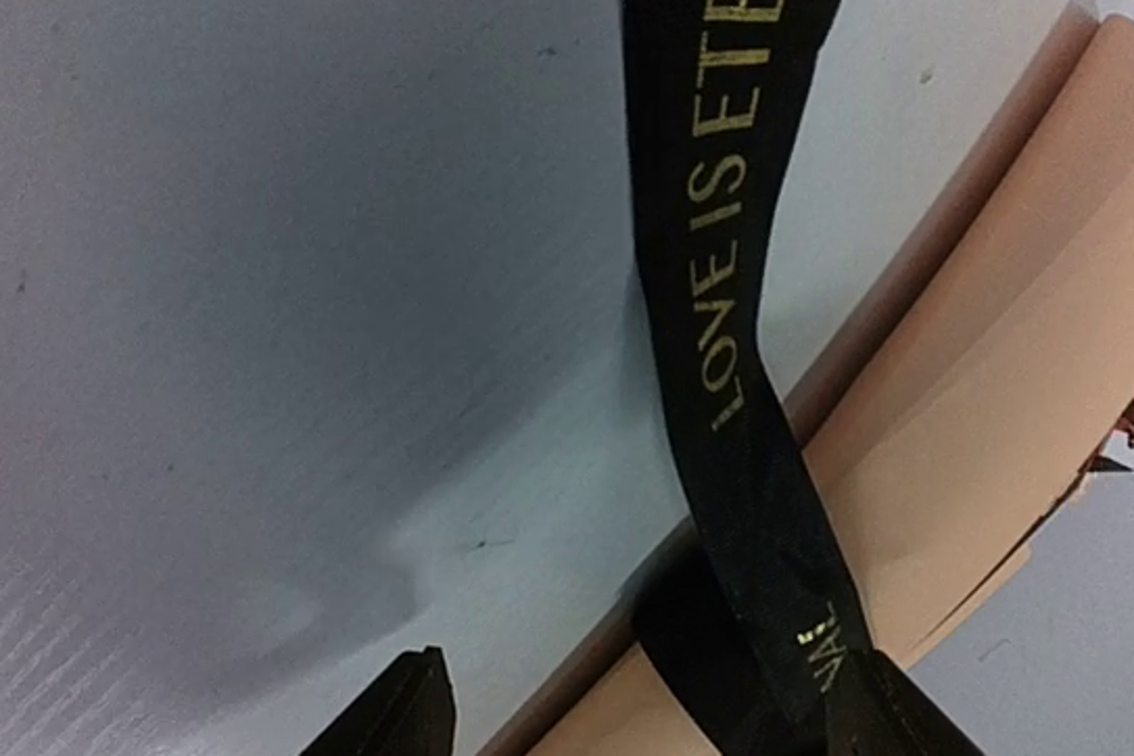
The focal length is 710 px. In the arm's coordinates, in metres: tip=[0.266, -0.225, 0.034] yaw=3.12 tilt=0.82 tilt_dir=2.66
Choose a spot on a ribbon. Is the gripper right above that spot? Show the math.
Ribbon: at (721, 253)
Where the gripper would land: (511, 539)
Gap right in the image ≈ 0.042 m
Gap up in the image ≈ 0.038 m
Image right, in the arm's axes = (cos(yaw), sin(yaw)) = (cos(3.12), sin(3.12)) = (-1.000, 0.022)
Image up, in the arm's axes = (-sin(yaw), cos(yaw)) = (-0.022, -1.000)
Move = gap right * image right + gap up * image up = 0.042 * (-1.000, 0.022) + 0.038 * (-0.022, -1.000) = (-0.043, -0.037) m
Goal = tip + move = (0.266, -0.225) + (-0.043, -0.037) = (0.223, -0.262) m
Distance to move = sqrt((-0.043)^2 + (-0.037)^2) = 0.057 m
Lined up (within 0.02 m)? 0.057 >= 0.02, so no
